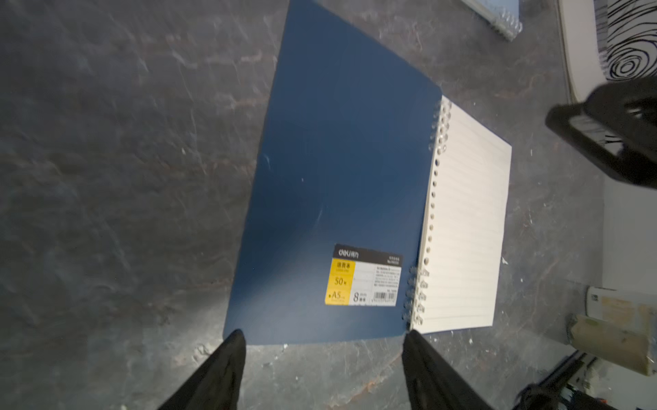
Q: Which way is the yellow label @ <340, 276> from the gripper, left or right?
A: Right
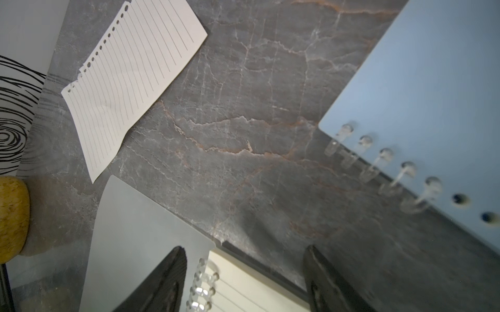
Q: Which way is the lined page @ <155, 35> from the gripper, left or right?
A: Left
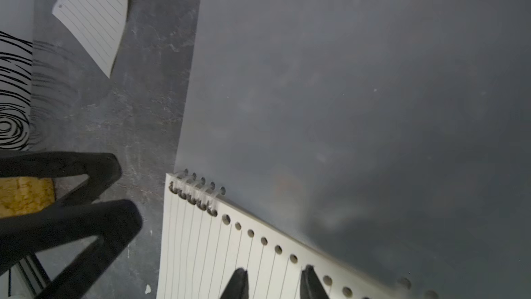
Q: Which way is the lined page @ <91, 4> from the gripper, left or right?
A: Left
